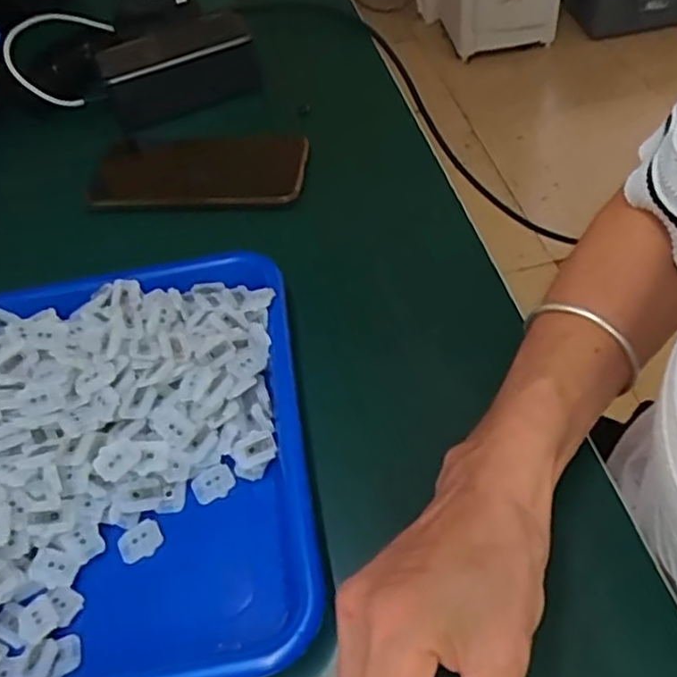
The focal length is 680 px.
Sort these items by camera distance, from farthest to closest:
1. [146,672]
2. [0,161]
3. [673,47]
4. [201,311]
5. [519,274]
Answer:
1. [673,47]
2. [519,274]
3. [0,161]
4. [201,311]
5. [146,672]

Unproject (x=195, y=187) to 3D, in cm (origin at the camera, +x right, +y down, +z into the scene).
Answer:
(-12.8, -13.6, 60.4)

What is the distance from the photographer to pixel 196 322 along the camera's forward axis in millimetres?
406

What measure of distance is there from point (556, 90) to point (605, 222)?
4.778 ft

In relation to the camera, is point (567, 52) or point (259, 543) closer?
point (259, 543)

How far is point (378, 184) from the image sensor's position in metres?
0.624

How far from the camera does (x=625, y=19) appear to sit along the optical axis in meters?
1.685

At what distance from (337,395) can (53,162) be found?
37.0cm

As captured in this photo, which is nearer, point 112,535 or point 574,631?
point 574,631

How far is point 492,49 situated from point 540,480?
1.711 m

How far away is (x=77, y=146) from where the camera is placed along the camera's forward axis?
65.0cm

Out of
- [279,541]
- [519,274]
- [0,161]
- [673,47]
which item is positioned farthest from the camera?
[673,47]

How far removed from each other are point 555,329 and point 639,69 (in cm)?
162.4

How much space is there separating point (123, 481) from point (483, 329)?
0.471 metres

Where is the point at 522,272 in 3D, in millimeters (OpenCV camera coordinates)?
(367, -131, 1330)

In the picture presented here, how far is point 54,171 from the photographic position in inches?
26.81

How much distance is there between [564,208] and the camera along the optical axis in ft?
4.810

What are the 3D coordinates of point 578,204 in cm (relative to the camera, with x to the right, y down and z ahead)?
(53.6, -30.0, 148.3)

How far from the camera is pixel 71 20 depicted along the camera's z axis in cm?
61.1

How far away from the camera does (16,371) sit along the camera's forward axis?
37.2cm

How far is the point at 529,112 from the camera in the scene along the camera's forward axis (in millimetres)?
1620

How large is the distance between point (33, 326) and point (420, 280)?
15.66 inches

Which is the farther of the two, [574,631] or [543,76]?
[543,76]
